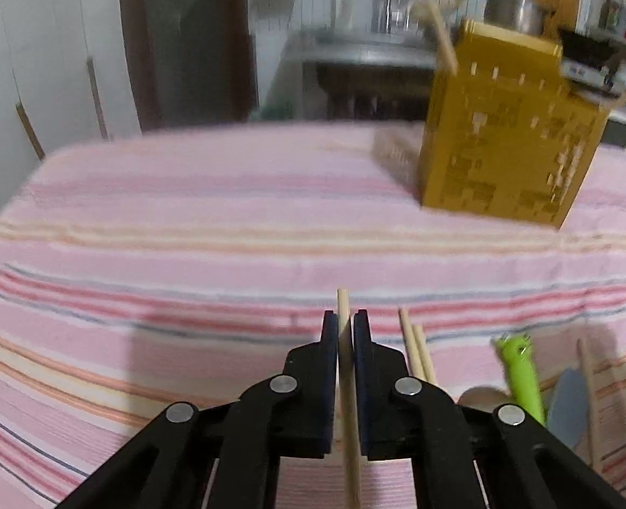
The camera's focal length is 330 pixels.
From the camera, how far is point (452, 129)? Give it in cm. about 22.7 cm
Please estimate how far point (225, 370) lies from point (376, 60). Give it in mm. about 909 mm
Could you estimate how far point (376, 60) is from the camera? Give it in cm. about 81.2 cm
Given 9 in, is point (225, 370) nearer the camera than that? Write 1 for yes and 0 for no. 1
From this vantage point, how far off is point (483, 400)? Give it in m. about 0.156 m
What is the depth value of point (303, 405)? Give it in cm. about 7.2 cm
